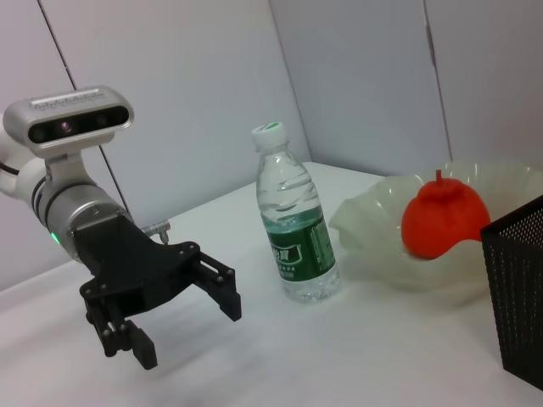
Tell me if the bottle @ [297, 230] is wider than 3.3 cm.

Yes.

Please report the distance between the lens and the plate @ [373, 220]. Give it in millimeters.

Depth: 586 mm.

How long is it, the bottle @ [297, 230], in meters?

My estimate is 0.181 m.

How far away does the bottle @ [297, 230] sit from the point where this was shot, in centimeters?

Around 48.1 cm.

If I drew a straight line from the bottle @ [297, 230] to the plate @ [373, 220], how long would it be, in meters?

I get 0.139 m.

